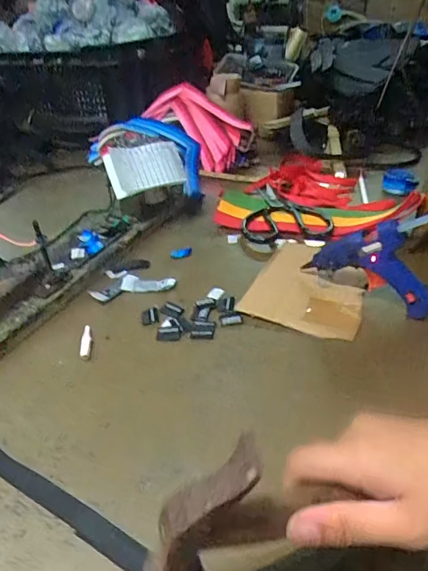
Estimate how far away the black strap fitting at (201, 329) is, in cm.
47.8
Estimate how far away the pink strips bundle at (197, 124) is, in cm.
89.5
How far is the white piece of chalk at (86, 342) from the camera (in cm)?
46.2
